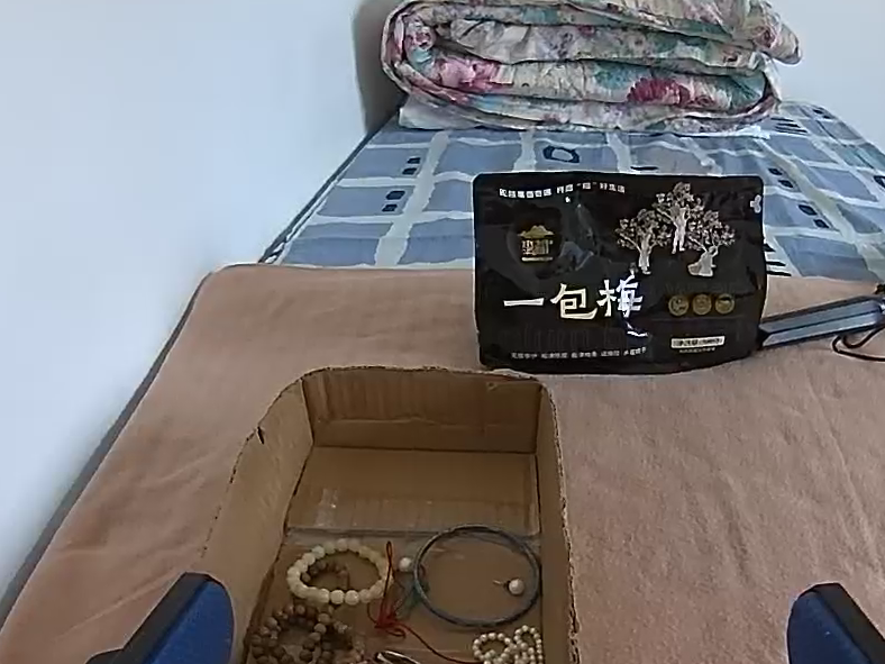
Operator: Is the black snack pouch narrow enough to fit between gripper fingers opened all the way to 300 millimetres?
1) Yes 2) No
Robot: 1)
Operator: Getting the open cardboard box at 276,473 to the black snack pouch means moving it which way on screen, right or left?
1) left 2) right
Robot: 2)
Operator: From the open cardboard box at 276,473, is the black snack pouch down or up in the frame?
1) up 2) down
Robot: 1)
